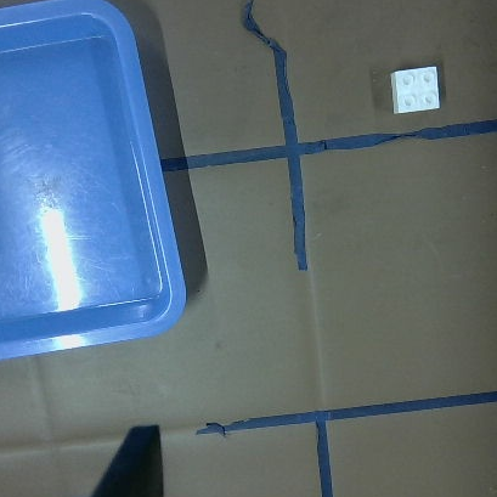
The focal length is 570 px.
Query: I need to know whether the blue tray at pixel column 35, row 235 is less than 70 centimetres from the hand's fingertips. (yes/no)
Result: yes
